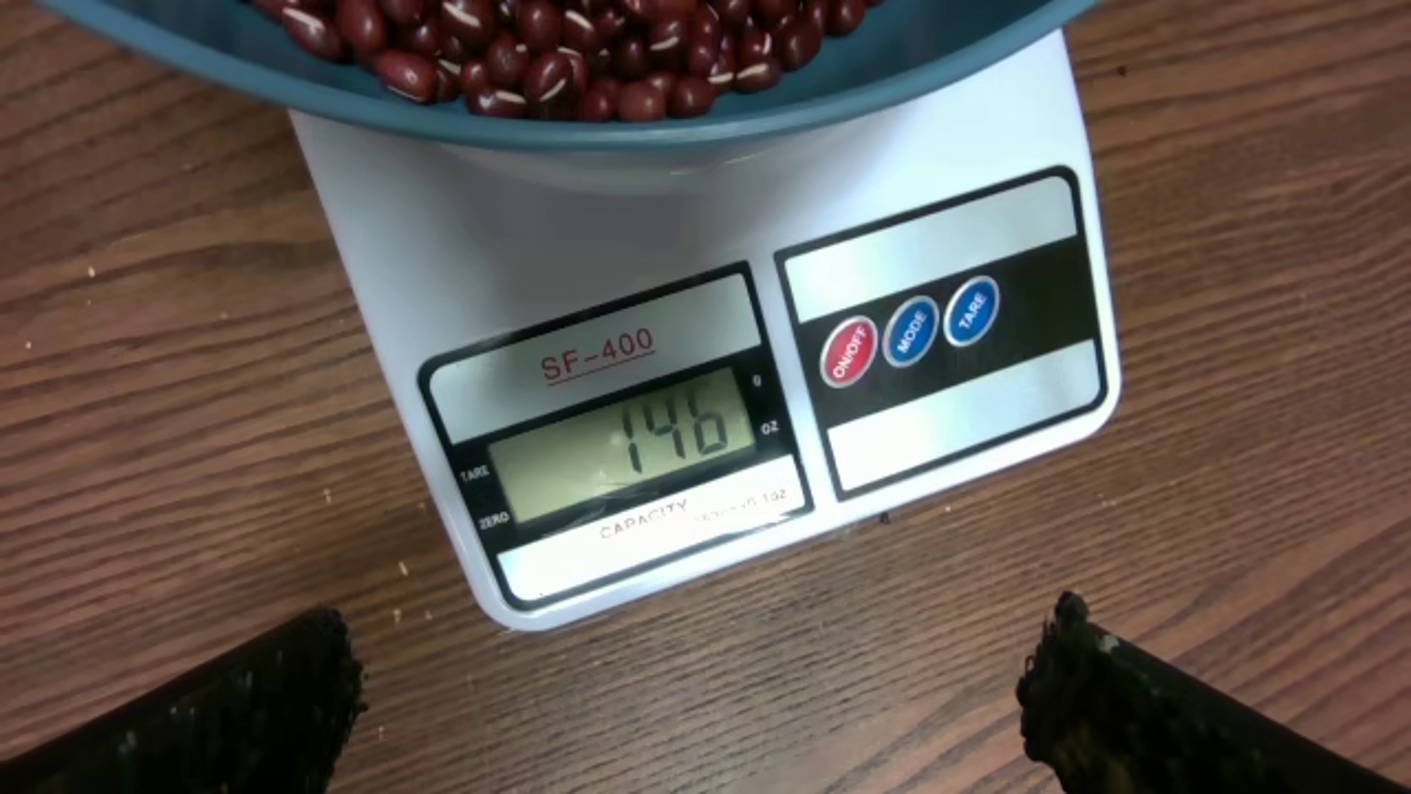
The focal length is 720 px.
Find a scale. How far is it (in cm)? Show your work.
Pixel: (713, 356)
Edges: (386, 376), (1106, 273)
Apparent size = √((1106 - 386)² + (376 - 273)²) = 727 px
Actual size ≈ 15.2 cm
Distance from the camera = focal length · actual size / apparent size = 720 · 15.2 / 727 = 15.1 cm
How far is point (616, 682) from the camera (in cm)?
16.9
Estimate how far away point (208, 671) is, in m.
0.073
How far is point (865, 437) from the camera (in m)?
0.156
